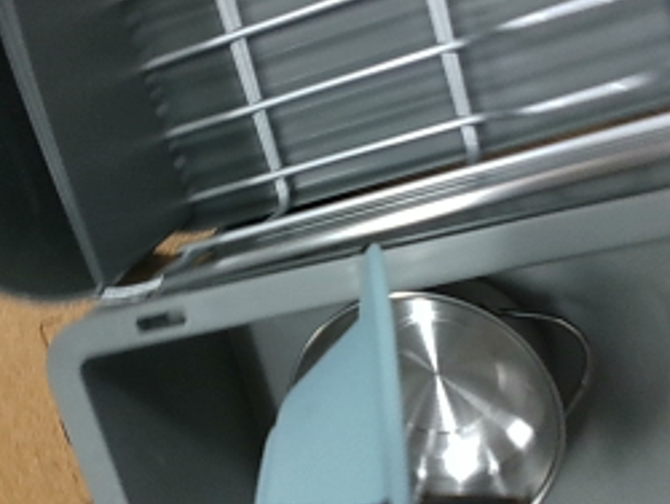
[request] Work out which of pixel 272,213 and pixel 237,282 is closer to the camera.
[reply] pixel 237,282
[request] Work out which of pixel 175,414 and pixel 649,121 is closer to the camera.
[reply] pixel 649,121
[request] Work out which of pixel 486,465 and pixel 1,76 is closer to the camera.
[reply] pixel 1,76
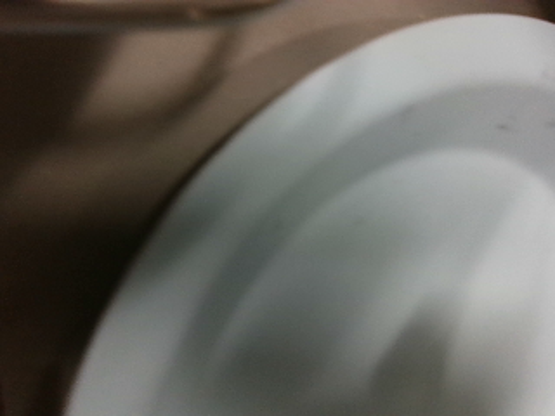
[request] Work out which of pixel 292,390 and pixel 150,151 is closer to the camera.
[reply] pixel 150,151
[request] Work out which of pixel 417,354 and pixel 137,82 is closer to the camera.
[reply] pixel 137,82
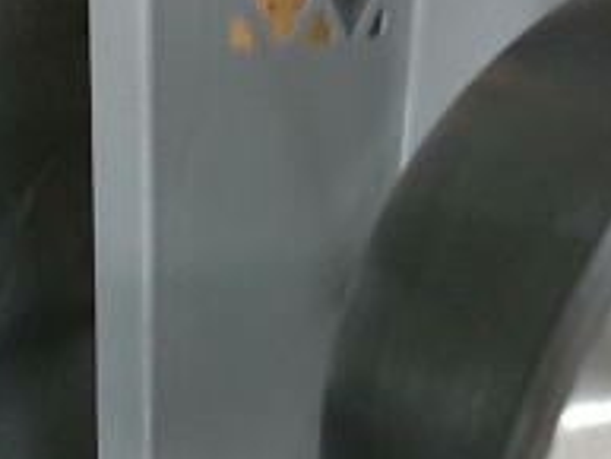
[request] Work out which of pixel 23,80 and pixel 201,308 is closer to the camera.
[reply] pixel 201,308
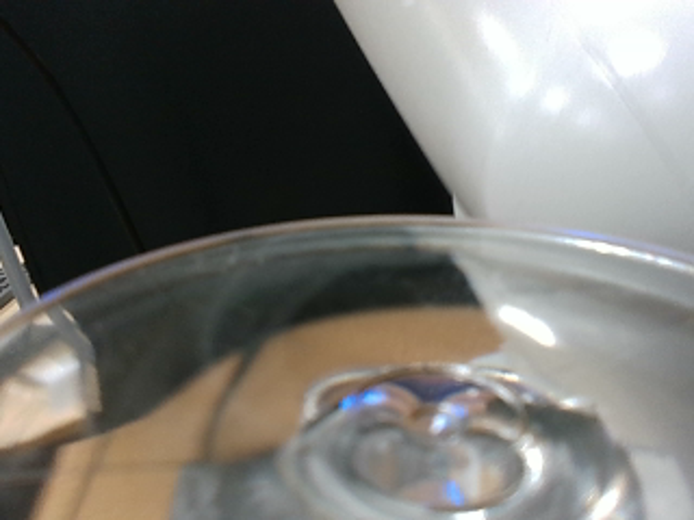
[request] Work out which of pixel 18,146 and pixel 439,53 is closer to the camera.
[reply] pixel 439,53
